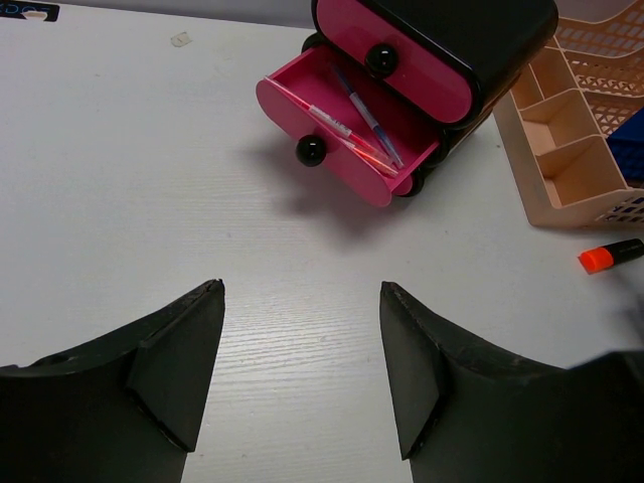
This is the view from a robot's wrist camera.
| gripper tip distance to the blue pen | 320 mm |
